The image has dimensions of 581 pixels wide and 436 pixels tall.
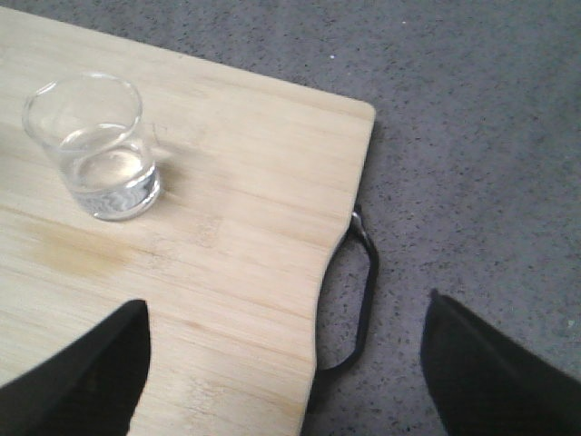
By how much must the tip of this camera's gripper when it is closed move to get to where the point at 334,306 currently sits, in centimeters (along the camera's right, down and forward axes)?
(2.1, 2.1, 12.1)

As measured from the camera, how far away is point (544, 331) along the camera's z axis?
9.48 inches

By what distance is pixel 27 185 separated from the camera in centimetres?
24.4

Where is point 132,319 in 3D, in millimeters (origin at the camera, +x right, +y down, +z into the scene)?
(-36, 24, 98)

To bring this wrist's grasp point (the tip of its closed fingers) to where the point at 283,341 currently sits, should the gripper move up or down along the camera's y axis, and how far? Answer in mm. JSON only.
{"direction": "down", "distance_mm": 30}

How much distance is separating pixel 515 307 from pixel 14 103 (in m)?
0.318

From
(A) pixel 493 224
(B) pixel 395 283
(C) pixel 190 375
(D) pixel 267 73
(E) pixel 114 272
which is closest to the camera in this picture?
(C) pixel 190 375

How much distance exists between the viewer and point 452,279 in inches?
9.99

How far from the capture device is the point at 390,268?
25.4 centimetres

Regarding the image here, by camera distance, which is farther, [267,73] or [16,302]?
[267,73]

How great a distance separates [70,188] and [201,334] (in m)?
0.099

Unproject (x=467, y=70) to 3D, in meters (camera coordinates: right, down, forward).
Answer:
(0.139, -0.111, 0.361)

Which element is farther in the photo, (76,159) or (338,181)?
(338,181)

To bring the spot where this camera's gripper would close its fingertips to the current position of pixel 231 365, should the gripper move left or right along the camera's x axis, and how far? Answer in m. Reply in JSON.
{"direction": "left", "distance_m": 0.028}

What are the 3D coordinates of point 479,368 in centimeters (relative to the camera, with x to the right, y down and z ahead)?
(3.6, 3.1, 8.7)

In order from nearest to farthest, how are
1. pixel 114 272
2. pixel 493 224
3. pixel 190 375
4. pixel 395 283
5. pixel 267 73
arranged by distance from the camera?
pixel 190 375 < pixel 114 272 < pixel 395 283 < pixel 493 224 < pixel 267 73

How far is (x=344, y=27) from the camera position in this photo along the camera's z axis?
377 millimetres

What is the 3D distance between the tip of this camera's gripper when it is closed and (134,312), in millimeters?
41

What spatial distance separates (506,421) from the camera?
77mm

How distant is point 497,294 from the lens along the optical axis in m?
0.251

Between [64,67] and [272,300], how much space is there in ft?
0.694

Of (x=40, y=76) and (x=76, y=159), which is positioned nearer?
(x=76, y=159)

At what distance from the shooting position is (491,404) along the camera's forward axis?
0.082 metres

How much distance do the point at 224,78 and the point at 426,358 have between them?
24.3 centimetres

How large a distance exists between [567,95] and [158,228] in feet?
1.070

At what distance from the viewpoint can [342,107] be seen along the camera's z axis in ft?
0.980
